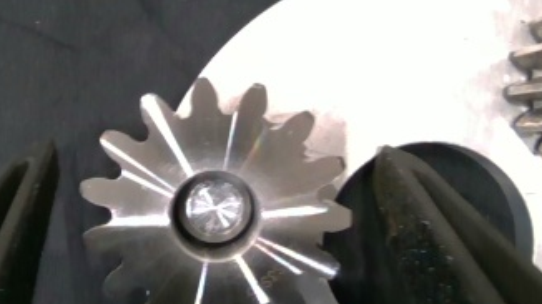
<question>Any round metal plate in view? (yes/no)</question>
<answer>yes</answer>
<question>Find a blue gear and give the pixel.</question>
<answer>no blue gear visible</answer>
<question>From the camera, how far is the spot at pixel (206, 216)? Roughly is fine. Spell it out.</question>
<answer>eleven centimetres</answer>
